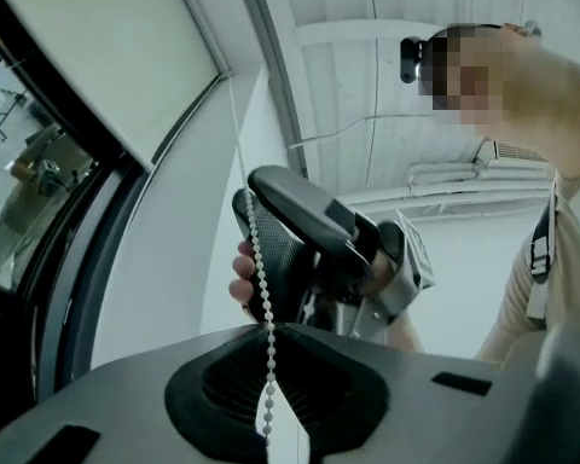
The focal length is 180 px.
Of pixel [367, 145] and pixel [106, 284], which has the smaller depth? pixel [106, 284]
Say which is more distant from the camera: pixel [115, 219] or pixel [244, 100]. pixel [244, 100]
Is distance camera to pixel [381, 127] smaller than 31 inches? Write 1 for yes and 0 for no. 0
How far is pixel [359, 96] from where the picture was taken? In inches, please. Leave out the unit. 45.1
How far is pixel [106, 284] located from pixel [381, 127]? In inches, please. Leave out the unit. 72.9
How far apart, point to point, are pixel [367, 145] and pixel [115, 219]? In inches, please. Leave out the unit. 71.2
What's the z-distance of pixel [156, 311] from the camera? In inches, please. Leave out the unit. 7.6
